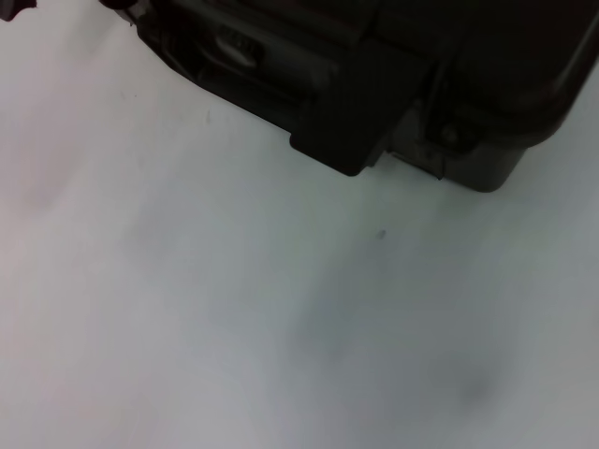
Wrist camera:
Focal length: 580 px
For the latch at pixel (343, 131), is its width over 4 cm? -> no
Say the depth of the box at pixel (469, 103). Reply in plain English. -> About 19.2 cm from the camera.
